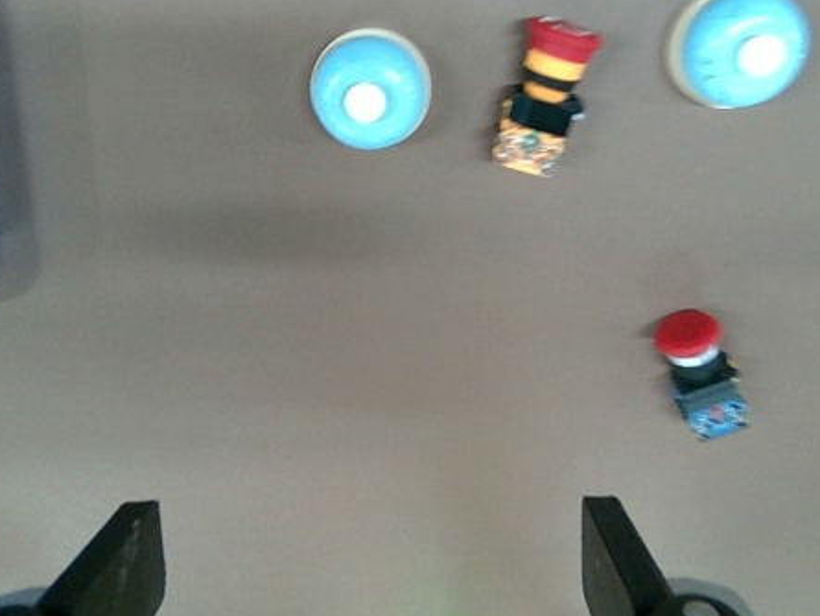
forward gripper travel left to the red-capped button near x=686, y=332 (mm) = 257
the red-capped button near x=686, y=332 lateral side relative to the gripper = right
